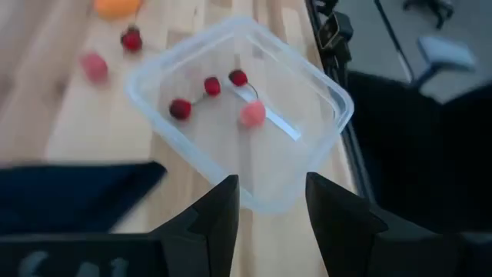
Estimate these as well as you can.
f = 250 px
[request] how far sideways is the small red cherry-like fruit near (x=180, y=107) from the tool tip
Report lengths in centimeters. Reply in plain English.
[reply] Estimate: 8.1 cm to the left.
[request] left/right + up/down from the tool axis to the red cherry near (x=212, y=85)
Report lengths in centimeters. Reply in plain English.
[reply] Correction is 5.2 cm to the left and 1.8 cm up.
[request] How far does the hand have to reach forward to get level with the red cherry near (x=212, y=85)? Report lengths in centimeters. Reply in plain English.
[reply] Roughly 19.1 cm ahead of the tips.
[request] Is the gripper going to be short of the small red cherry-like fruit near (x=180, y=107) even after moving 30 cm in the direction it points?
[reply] no
